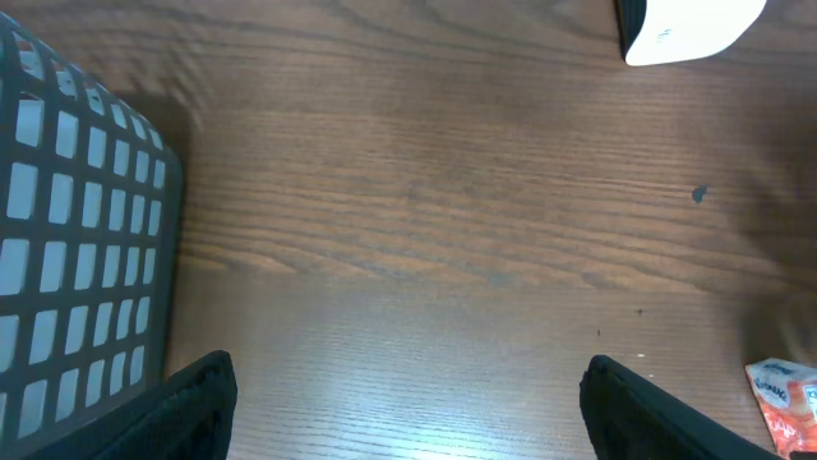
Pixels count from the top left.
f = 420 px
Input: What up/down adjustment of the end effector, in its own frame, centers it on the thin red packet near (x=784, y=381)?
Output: 15.4cm down
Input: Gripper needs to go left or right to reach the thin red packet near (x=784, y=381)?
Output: right
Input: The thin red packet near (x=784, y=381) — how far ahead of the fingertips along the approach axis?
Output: 14.7cm
